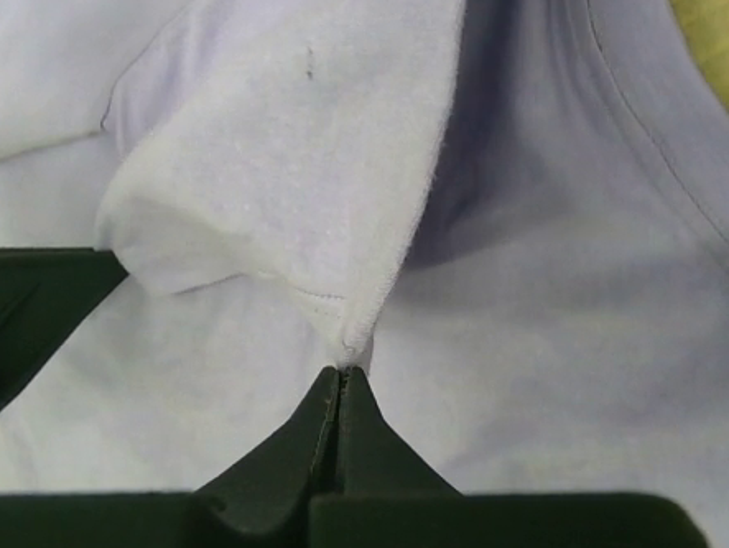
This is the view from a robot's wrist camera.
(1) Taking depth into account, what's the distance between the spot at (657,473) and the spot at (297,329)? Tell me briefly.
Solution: That's roughly 5.3 inches.
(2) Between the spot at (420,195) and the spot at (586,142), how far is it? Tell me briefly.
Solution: I'd say 2.0 inches.
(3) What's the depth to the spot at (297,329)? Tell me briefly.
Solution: It's about 9.9 inches away.
